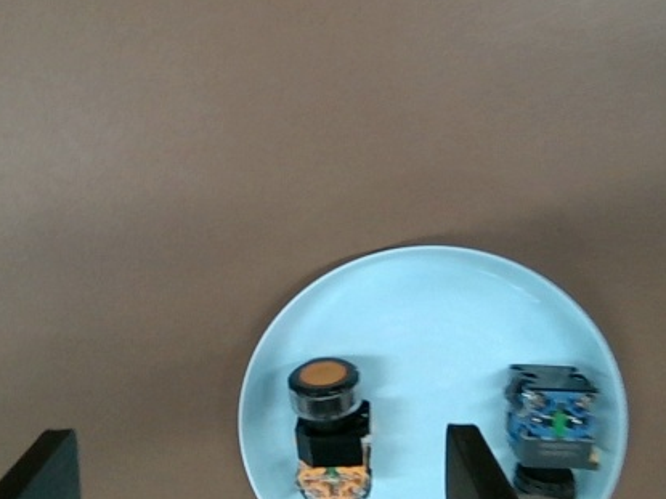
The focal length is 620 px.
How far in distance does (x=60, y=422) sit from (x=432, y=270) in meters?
0.212

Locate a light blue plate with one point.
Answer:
(445, 326)

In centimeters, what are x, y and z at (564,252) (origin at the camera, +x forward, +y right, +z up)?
(30.1, 11.0, -0.1)

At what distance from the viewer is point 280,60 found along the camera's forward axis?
0.283 metres

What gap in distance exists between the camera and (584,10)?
275mm

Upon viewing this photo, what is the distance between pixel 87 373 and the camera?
32.4cm

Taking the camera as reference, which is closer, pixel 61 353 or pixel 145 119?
pixel 145 119

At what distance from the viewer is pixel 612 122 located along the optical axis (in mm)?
286

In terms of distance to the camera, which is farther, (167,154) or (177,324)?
(177,324)

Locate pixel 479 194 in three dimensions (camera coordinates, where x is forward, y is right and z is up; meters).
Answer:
(0.296, 0.069, 0.026)

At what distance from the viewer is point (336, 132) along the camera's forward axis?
0.954ft

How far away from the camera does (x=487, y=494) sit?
0.401ft

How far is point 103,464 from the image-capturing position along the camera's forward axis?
33.7 cm

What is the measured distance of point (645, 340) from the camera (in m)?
0.310

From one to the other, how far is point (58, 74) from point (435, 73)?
0.180 metres

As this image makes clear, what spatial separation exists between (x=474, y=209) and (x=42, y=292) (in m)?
0.221

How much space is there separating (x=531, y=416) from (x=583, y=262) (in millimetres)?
76

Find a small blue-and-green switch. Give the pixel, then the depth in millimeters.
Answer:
(556, 419), 291 millimeters

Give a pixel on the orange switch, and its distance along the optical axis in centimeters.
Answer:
[328, 440], 29.3 centimeters

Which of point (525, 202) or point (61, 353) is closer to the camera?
point (525, 202)
